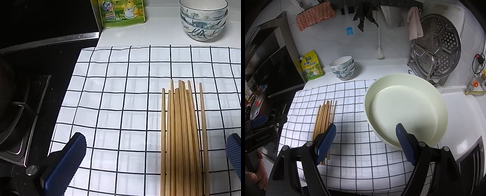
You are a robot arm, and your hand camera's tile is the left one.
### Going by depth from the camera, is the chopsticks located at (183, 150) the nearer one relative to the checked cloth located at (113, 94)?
Yes.

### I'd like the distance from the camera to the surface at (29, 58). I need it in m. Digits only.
0.495

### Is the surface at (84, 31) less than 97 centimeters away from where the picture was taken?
Yes.

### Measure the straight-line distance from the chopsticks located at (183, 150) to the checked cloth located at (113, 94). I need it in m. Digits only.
0.174

